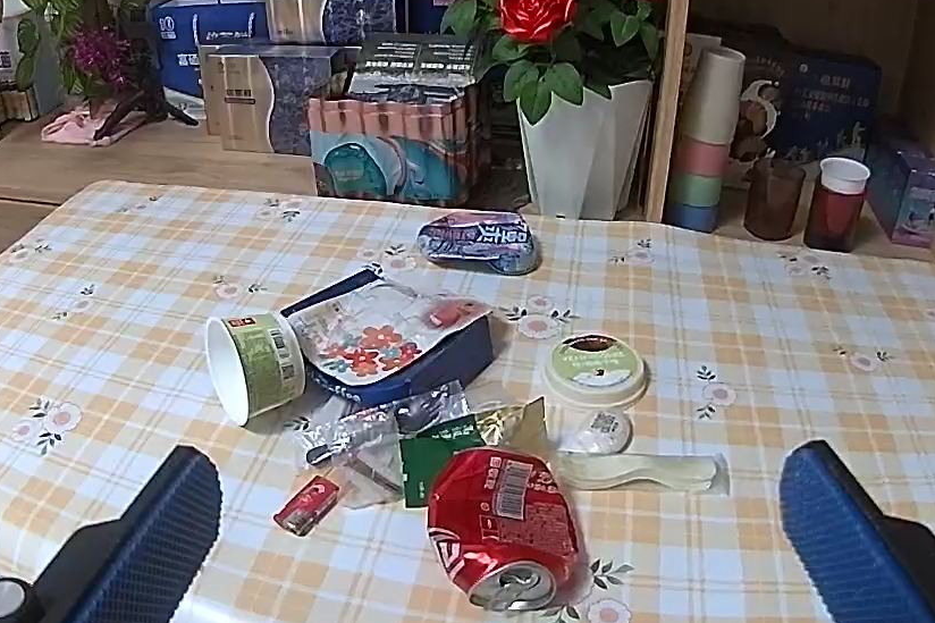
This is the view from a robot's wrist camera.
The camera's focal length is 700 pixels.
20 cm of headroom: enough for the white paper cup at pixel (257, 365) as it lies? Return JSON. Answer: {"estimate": true}
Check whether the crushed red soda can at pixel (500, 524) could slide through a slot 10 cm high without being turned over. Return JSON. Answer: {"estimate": true}
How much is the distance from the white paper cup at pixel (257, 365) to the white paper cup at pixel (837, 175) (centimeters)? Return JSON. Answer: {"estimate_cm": 69.1}
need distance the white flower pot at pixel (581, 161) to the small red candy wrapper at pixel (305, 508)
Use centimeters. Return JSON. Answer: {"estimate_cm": 52.6}
